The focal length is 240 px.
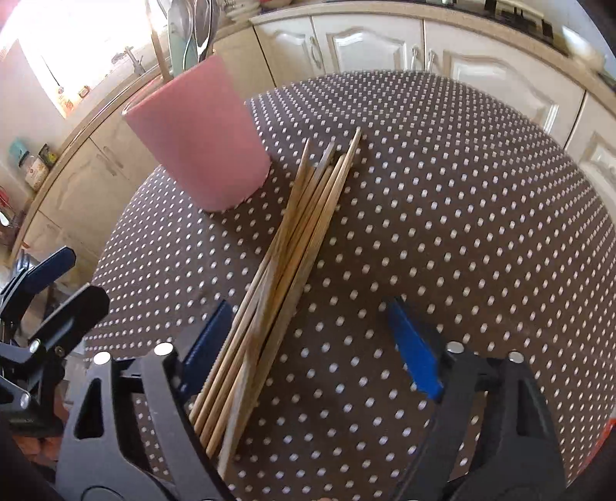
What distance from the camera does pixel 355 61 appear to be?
23.89 inches

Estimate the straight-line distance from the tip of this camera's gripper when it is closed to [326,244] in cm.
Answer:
3.8

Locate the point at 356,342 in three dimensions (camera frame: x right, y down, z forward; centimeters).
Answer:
(2.4, 5.5, 11.4)

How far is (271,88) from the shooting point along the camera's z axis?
41.54 inches

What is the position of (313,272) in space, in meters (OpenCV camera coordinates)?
(0.002, 0.021, 0.140)

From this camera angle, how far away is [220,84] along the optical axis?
118 millimetres

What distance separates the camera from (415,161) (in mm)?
164

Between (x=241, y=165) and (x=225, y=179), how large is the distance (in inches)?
0.62

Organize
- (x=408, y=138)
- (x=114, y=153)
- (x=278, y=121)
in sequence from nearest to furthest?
(x=408, y=138), (x=278, y=121), (x=114, y=153)

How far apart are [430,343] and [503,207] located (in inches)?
4.75

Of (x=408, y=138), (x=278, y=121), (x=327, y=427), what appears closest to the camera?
(x=327, y=427)

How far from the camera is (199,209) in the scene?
19.4 cm

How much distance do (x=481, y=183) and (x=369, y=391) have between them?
0.16m

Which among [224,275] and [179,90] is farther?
[224,275]

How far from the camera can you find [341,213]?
156 millimetres

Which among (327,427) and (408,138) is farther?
(408,138)

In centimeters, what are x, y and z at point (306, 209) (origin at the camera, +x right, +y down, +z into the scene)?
(-0.2, -1.9, 16.0)

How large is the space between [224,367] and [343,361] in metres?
0.07

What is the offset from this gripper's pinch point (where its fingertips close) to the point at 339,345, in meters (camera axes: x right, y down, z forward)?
(0.014, 0.020, -0.014)

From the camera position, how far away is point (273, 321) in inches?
4.95

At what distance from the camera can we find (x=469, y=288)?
111mm

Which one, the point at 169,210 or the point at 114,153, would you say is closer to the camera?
the point at 169,210

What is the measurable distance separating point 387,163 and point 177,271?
0.18 m

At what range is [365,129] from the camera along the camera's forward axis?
0.635 feet

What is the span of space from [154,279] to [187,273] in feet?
0.13

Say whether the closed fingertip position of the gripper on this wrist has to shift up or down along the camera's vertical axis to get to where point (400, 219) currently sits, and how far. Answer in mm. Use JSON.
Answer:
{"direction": "up", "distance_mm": 48}

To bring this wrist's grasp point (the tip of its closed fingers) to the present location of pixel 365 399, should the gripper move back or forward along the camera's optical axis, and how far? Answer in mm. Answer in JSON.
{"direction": "back", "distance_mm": 32}
